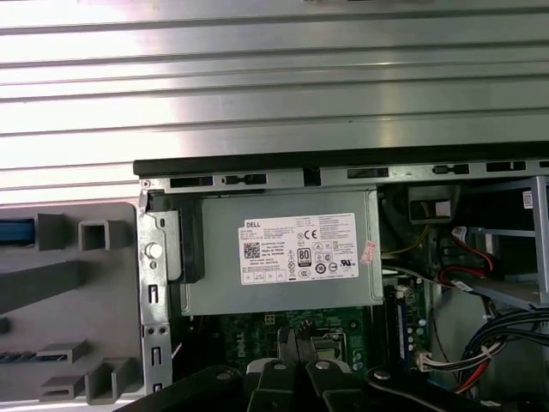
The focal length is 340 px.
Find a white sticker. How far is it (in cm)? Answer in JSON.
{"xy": [302, 248], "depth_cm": 22.3}
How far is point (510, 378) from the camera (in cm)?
37.5
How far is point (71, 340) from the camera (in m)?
0.366
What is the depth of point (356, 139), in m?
0.386
